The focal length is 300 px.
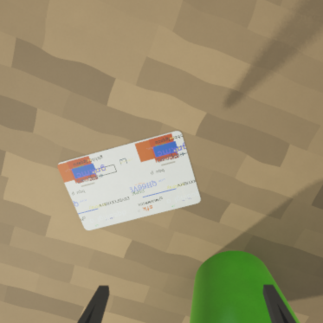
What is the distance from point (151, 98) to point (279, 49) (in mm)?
82

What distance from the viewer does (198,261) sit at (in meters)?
0.225

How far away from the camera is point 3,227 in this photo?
225 millimetres

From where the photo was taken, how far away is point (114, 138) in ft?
0.641

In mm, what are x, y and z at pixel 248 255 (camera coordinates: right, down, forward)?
(65, 69, 217)

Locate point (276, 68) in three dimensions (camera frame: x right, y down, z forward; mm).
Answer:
(70, -56, 173)

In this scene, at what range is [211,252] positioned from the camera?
0.222 metres

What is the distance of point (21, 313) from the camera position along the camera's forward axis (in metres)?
0.253

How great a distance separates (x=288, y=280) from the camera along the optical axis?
0.227 meters

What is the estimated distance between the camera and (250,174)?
0.650 feet

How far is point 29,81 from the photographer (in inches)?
7.33

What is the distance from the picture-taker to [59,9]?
170 millimetres

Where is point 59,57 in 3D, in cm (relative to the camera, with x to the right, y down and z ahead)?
(-6.0, -6.2, 18.0)
